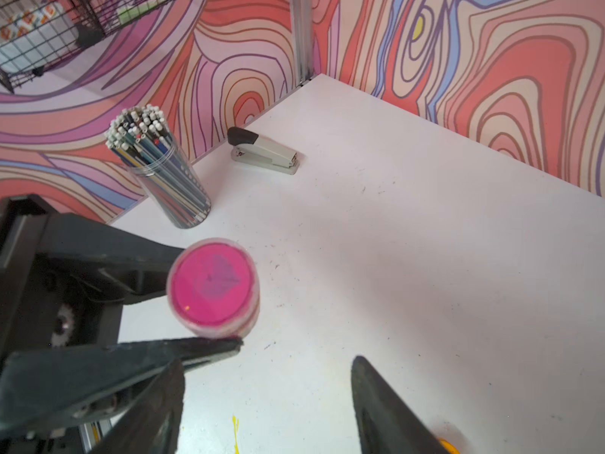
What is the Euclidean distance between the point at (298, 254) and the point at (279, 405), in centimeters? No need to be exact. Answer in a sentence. The estimated distance from the point at (279, 405) to the point at (298, 254) is 19 cm.
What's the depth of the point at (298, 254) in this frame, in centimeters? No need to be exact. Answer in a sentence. The depth of the point at (298, 254) is 41 cm.
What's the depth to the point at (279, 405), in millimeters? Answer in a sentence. In camera coordinates, the point at (279, 405) has a depth of 308 mm.
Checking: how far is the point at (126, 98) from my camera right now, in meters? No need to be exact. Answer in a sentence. The z-distance from the camera to the point at (126, 98) is 0.44 m.
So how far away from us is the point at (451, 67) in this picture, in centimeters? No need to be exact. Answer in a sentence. From where the picture was taken, the point at (451, 67) is about 48 cm away.
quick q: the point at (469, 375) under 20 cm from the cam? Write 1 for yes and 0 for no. 0
